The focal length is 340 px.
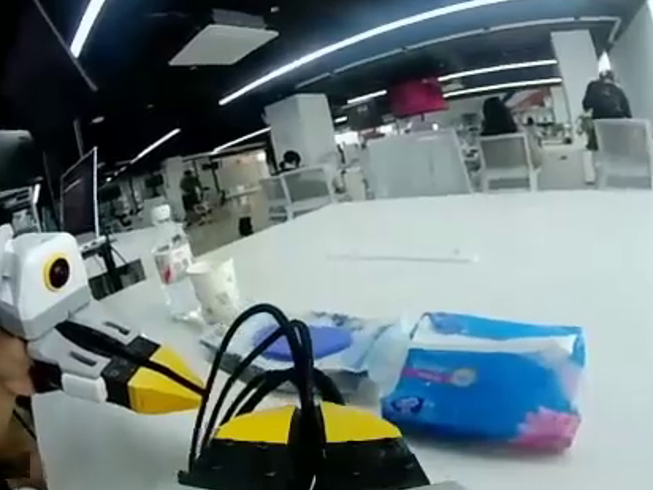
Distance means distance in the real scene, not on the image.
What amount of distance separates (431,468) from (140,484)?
206 millimetres

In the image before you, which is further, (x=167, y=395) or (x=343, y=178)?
(x=343, y=178)

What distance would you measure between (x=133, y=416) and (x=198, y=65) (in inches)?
172.79

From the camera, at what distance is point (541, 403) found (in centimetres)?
15.1

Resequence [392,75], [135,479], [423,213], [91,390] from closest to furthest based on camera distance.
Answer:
[91,390]
[135,479]
[423,213]
[392,75]

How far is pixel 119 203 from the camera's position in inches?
180.12

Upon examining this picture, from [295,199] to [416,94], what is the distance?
1.626 m

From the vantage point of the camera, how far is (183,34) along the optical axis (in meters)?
2.786

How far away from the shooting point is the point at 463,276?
0.428 metres

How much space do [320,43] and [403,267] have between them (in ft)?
13.816

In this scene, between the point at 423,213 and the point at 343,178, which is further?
the point at 343,178

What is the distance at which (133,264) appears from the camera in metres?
1.958

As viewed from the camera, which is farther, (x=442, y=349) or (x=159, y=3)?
(x=159, y=3)

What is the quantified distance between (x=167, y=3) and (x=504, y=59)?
4.754 m

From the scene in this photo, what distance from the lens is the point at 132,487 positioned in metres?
0.169

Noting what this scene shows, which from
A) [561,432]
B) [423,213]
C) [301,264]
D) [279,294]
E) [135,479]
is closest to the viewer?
[561,432]

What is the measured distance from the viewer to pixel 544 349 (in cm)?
16.9

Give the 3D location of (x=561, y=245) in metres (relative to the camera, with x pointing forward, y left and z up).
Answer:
(0.444, -0.377, 0.004)

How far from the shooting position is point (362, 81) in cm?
479.7

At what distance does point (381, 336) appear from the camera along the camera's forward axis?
28.4 cm

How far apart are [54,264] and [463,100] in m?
5.532

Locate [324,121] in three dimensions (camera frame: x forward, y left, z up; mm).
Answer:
(5069, 15, 1946)

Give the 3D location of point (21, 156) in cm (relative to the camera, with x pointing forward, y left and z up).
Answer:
(116.9, 157.1, 49.0)
